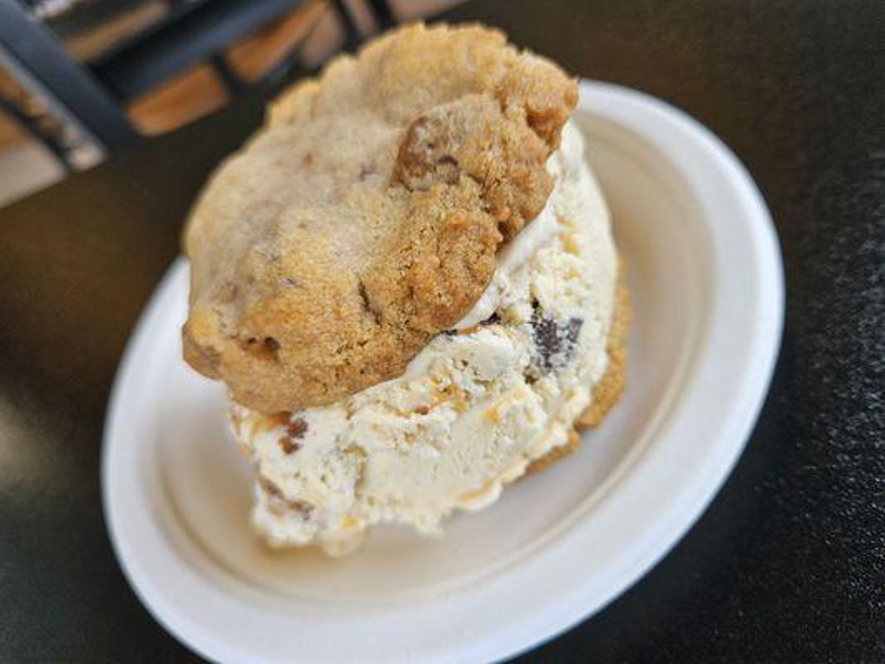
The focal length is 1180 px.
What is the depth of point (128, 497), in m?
0.253
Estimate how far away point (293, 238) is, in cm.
20.8
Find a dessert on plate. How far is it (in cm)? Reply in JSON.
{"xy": [407, 284], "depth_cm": 20.0}
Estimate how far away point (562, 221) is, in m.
0.225
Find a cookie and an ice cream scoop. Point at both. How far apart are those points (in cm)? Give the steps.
Cookie: pixel (369, 214), depth: about 20.8 cm
Ice cream scoop: pixel (454, 392), depth: about 21.2 cm
Gap in the image plane: about 3.5 cm
Depth gap = 21.2 - 20.8 = 0.4 cm
Total distance = sqrt(gap in the image plane^2 + depth gap^2) = sqrt(3.5^2 + 0.4^2) = 3.5 cm
